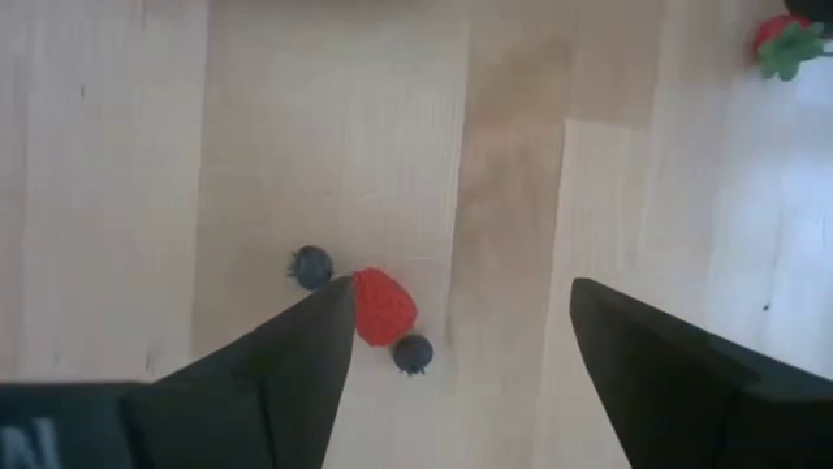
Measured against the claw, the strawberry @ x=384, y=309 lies left.
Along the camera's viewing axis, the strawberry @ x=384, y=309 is one hundred forty-eight millimetres out.
